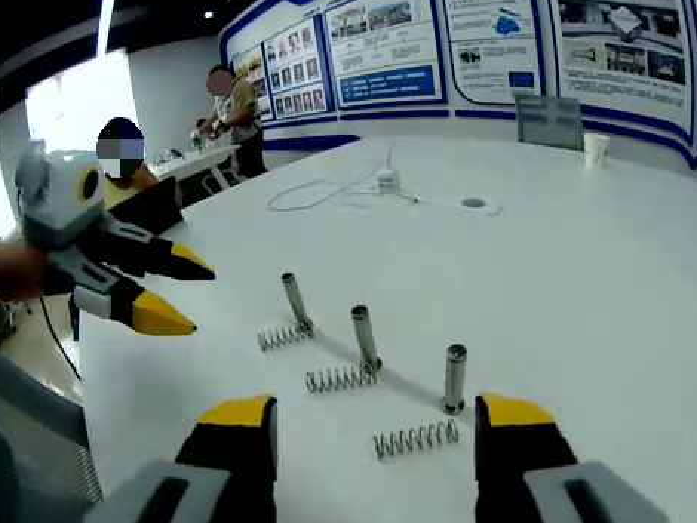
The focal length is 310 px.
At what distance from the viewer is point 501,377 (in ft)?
0.653

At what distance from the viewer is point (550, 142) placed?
139.9 cm

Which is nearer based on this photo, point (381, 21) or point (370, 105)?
point (381, 21)

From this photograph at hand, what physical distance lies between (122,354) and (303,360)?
23.6cm

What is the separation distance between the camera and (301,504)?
0.145 metres

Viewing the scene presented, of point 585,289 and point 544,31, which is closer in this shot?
point 585,289

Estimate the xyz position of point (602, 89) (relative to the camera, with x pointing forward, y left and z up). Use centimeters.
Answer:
(119.6, -151.5, 104.8)

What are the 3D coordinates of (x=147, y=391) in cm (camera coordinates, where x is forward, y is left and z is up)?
(23.6, 19.6, -12.5)

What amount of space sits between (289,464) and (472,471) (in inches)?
4.52

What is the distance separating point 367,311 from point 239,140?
2.547 meters

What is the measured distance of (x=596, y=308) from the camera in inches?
8.83

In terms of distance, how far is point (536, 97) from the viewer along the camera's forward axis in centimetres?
138.2

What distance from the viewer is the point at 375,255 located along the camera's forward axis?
0.386m

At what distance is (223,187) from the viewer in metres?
2.162

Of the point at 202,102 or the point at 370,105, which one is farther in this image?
the point at 202,102

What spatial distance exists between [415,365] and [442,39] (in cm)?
239.3

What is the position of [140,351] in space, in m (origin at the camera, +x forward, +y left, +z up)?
(0.288, 0.240, -0.104)

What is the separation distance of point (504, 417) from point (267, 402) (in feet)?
0.256

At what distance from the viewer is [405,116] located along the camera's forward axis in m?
2.389

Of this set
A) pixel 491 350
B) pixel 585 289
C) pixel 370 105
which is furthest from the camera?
pixel 370 105

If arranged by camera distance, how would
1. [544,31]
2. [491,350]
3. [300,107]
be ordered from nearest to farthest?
1. [491,350]
2. [544,31]
3. [300,107]

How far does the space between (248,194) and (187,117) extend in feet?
13.939

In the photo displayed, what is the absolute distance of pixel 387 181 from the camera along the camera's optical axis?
55.6cm
